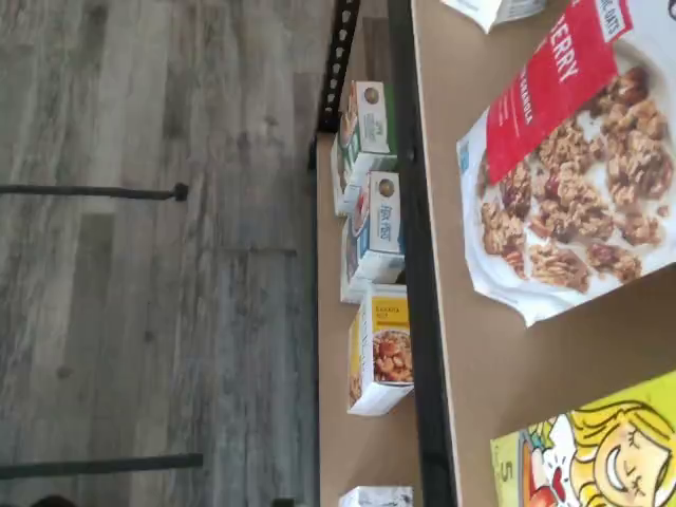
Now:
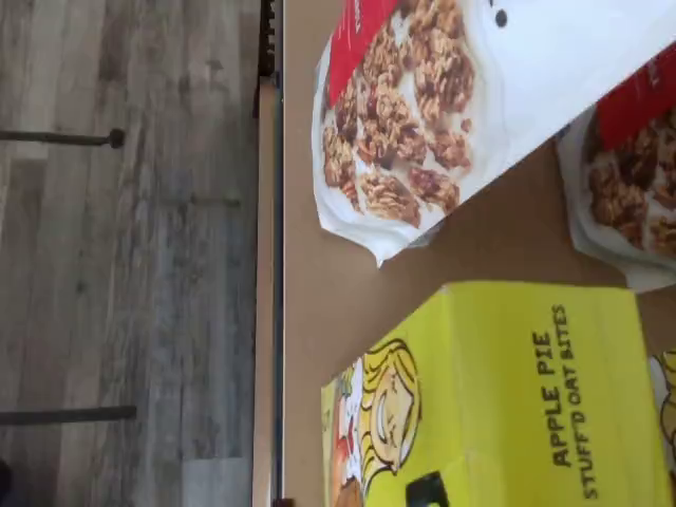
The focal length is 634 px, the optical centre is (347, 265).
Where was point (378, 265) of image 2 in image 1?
[528, 325]
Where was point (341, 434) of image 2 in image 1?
[539, 484]
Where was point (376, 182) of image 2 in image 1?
[549, 253]
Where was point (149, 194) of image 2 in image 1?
[212, 245]
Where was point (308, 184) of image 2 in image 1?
[459, 251]
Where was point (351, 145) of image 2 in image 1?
[521, 220]
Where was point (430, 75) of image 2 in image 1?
[624, 167]
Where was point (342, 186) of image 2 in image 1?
[505, 255]
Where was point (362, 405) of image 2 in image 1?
[577, 457]
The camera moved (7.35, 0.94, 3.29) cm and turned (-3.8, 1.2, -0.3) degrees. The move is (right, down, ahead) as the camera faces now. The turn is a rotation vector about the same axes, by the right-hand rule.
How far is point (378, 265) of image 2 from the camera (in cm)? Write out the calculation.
Same point in image 1: (528, 325)
Lens distortion: small
Without the rotation = (528, 325) rotated by (3.8, -1.2, 0.3) degrees = (513, 283)
Parallax in x = 513 - 378 = 135 px
Pixels from centre = 513 - 347 = 166 px
Depth = (focal length * move right - pixels from centre * move ahead) / parallax = (634 * 7.35 - 166 * 3.29) / 135 = (4659.9 - 546.14) / 135 = 4113.76 / 135 = 30.5 cm
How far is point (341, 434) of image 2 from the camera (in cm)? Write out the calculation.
Same point in image 1: (539, 484)
Lens distortion: small
Without the rotation = (539, 484) rotated by (3.8, -1.2, 0.3) degrees = (520, 438)
Parallax in x = 520 - 341 = 179 px
Pixels from centre = 520 - 347 = 173 px
Depth = (focal length * move right - pixels from centre * move ahead) / parallax = (634 * 7.35 - 173 * 3.29) / 179 = (4659.9 - 569.17) / 179 = 4090.73 / 179 = 22.9 cm
